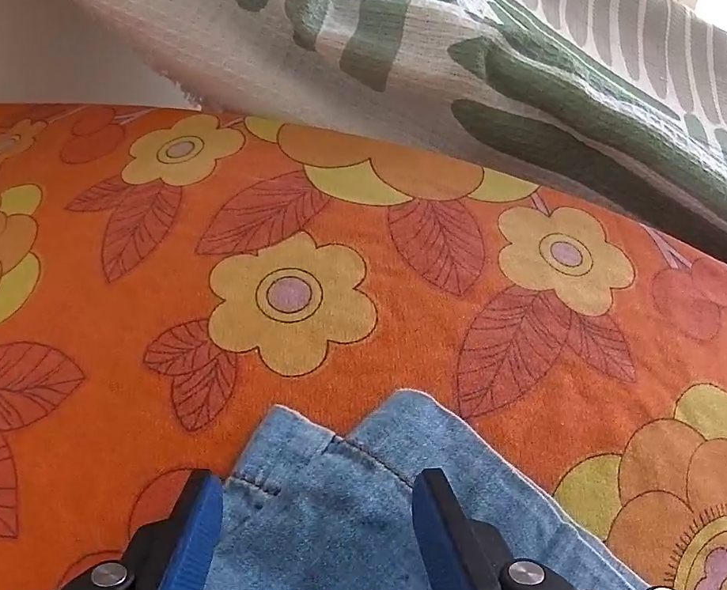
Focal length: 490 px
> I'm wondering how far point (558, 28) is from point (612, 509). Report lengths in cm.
52.0cm or so.
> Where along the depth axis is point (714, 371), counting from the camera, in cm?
17.3cm, roughly.
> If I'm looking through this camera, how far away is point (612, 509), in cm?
About 13.7cm.
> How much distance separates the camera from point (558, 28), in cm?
Around 46.4cm.
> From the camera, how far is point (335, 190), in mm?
It's roughly 225mm from the lens.
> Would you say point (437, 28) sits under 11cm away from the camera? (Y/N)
N
